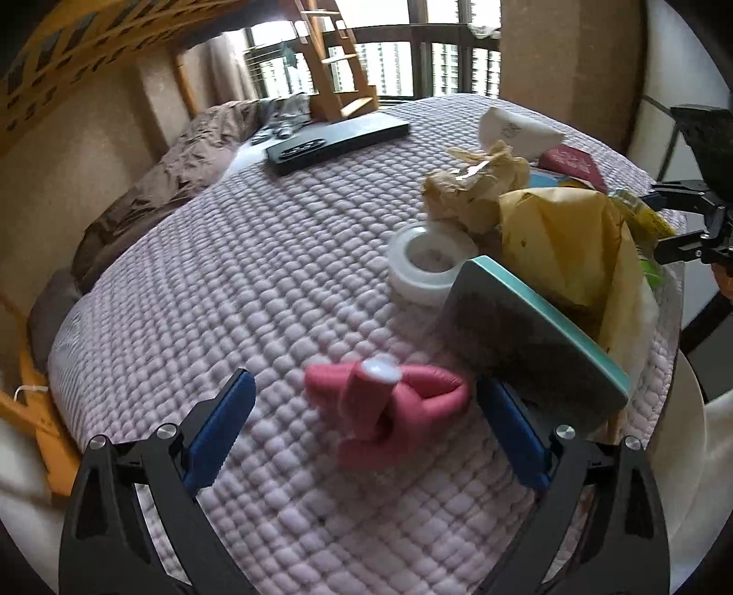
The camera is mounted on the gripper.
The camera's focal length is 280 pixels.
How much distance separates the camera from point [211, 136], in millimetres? 1364
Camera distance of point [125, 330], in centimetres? 15.5
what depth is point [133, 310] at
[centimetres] 16.6
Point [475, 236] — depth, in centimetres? 16.2
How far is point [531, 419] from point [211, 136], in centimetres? 194.6
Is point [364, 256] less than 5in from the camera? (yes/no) no
